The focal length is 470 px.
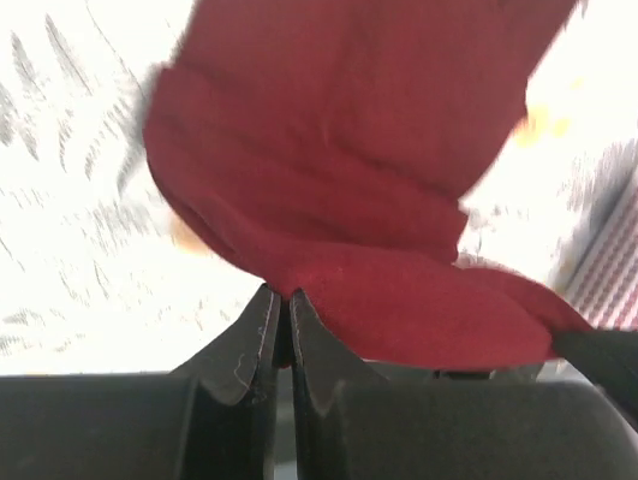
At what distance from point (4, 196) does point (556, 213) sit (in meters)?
0.464

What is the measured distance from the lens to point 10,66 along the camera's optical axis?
20.2 centimetres

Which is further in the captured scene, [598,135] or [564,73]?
[598,135]

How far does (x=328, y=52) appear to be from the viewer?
276mm

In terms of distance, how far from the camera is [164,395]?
32 mm

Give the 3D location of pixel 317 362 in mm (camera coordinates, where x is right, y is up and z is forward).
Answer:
(0, -22, 85)

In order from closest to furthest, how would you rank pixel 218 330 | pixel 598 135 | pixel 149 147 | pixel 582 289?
pixel 149 147
pixel 218 330
pixel 598 135
pixel 582 289

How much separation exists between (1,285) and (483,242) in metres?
0.377

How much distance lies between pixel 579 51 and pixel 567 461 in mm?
435

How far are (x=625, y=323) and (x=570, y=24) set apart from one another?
328 millimetres

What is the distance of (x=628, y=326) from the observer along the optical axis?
1.718 ft

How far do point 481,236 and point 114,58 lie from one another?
1.093 ft

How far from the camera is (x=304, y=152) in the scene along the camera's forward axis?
11.79 inches

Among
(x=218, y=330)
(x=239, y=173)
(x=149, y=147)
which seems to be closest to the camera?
(x=149, y=147)

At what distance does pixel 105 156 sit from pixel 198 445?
23.8cm

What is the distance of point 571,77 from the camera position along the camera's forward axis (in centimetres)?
39.6

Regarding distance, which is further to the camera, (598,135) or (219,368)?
(598,135)

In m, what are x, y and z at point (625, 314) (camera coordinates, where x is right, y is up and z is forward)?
(0.328, -0.080, 0.525)

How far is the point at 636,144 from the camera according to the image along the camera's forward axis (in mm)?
491

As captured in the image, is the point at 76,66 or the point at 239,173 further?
the point at 239,173

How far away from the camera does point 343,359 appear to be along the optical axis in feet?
0.287

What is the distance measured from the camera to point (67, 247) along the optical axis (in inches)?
9.89

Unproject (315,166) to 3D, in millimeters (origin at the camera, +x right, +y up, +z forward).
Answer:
(-3, 48, 308)
